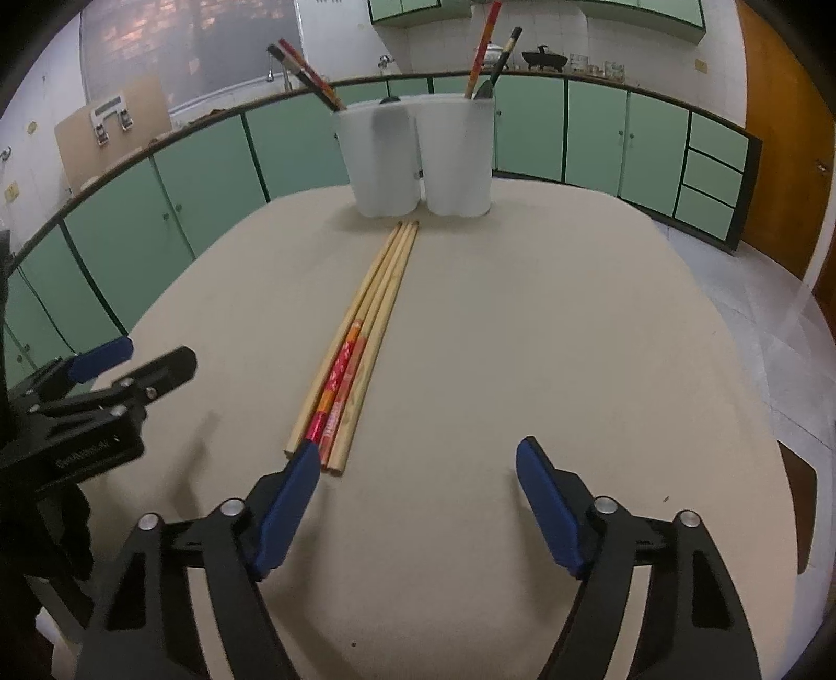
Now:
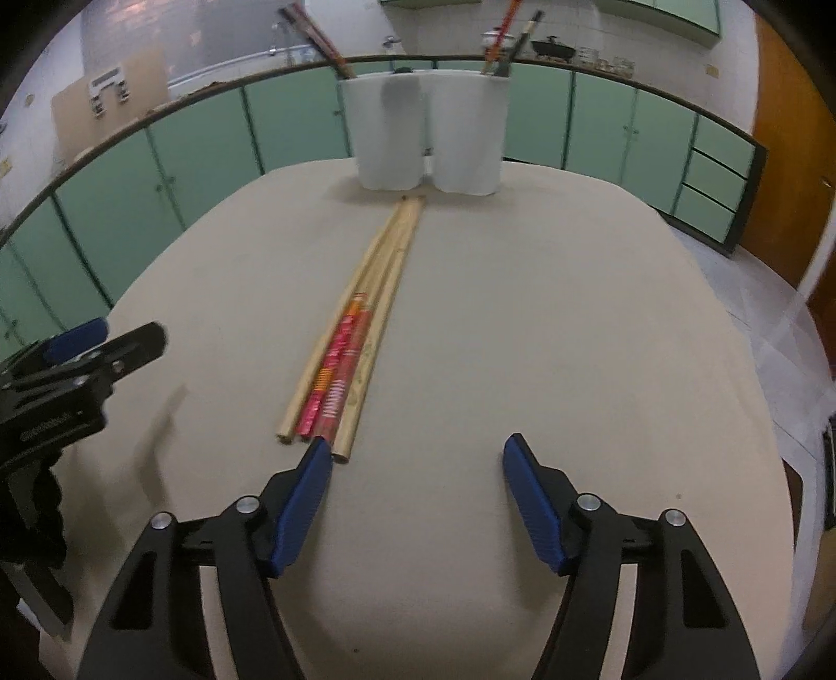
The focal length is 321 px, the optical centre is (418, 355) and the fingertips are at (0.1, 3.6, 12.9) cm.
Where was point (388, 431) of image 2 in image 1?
[380, 446]
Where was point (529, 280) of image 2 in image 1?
[518, 298]
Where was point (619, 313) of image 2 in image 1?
[609, 326]
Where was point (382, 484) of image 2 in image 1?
[373, 495]
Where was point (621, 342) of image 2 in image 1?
[612, 354]
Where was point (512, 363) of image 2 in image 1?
[500, 379]
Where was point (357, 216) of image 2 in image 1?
[354, 244]
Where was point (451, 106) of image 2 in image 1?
[438, 132]
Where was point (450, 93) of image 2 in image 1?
[436, 119]
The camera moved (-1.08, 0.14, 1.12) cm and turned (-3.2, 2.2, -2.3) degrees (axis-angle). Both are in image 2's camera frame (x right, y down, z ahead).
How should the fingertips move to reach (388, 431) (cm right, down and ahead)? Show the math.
Same point in image 1: (380, 446)
Lens distortion: small
Corrected for the turn = (380, 446) rotated by (3.2, -2.2, 2.3) degrees = (365, 426)
Disparity in x = 365 - 388 = -23 px
Pixels from centre = 365 - 418 = -53 px
Depth = (focal length * move right - pixels from centre * move ahead) / disparity = (321 * (-1.08) - (-53) * 1.12) / (-23) = (-346.68 - (-59.36)) / (-23) = -287.32 / (-23) = 12.5 cm
Right of the camera = (x - centre x) * depth / focal length = (388 - 418) * 12.5 / 321 = -1.2 cm
Down from the camera = (y - centre y) * depth / focal length = (431 - 355) * 12.5 / 321 = 3.0 cm
From the fingertips = (right, down, depth) - fingertips = (-1.2, 3.0, 12.5) - (0.1, 3.6, 12.9) = (-1.3, -0.6, -0.4) cm
Would the fingertips close on that exact spot? yes
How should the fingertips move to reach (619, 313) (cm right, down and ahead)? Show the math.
Same point in image 1: (609, 326)
Lens distortion: too large to triangulate
Depth: about 16.7 cm
Right of the camera: about 12.3 cm
Down from the camera: about -2.6 cm
From the fingertips = (right, down, depth) - fingertips = (12.3, -2.6, 16.7) - (0.1, 3.6, 12.9) = (12.2, -6.2, 3.8) cm
Would the fingertips close on that exact spot? no
